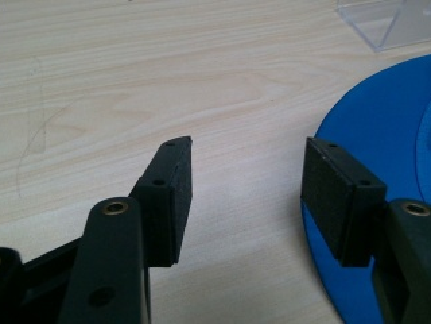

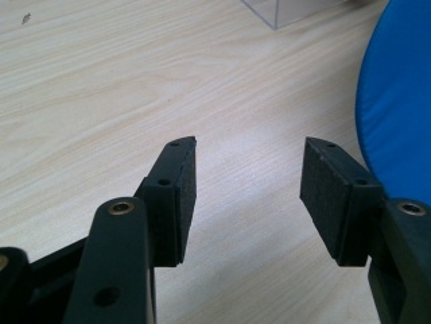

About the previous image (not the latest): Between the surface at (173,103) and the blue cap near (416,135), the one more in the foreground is the blue cap near (416,135).
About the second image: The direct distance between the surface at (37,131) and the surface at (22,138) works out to 0.009m.
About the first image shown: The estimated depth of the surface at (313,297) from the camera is 0.130m.
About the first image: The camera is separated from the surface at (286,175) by 0.164m.
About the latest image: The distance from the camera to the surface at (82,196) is 0.163m.
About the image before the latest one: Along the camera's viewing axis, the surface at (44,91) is 0.199m out.
